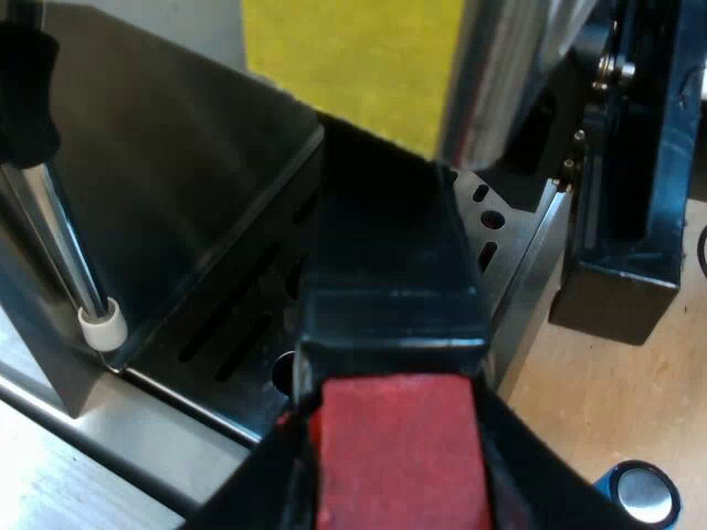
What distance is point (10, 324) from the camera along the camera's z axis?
0.685 ft

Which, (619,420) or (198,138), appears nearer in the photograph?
(198,138)

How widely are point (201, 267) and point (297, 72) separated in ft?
0.653

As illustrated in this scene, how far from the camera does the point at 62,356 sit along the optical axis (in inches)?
8.54

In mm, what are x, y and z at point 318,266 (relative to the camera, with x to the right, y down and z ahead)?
(-6, -2, 92)

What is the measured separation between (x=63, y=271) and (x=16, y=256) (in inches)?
0.60

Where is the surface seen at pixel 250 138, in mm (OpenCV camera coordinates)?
(-44, -56, 264)

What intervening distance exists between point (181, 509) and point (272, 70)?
7.03 inches

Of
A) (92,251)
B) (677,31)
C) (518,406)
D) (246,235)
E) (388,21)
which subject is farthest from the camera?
(518,406)

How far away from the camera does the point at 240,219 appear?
0.935ft

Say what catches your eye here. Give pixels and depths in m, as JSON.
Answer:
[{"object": "blue tamper", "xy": [643, 494], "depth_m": 0.221}, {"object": "yellow label", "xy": [354, 67], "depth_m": 0.076}, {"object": "espresso machine", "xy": [166, 188], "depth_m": 0.226}, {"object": "wooden desk", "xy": [597, 407], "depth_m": 0.316}, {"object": "handle", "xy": [387, 254], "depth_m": 0.095}, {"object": "slotted drip tray", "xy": [238, 331], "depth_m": 0.257}]

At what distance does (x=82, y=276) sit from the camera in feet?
0.649

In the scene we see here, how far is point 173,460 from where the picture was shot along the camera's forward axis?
228 millimetres

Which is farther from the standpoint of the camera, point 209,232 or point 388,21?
point 209,232

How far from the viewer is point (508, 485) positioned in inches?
3.19

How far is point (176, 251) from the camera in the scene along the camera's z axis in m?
0.250

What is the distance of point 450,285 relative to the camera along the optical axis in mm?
92

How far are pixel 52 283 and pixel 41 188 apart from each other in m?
0.041
